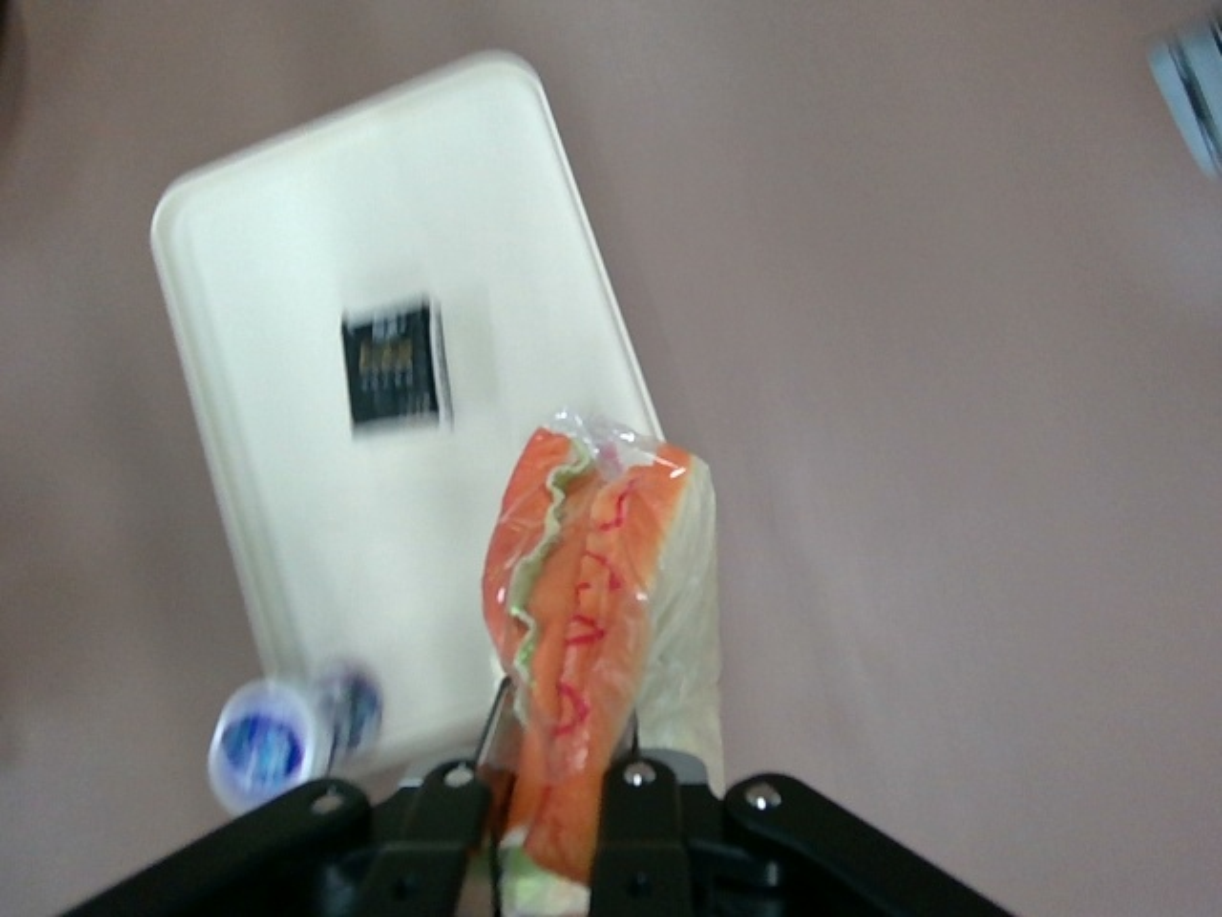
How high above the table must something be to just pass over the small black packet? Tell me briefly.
It reaches 34 mm.

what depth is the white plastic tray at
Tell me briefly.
About 449 mm.

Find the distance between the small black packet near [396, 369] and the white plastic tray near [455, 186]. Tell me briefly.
It comes to 123 mm.

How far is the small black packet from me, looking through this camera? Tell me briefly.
It's about 417 mm away.

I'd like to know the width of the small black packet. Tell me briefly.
It measures about 57 mm.

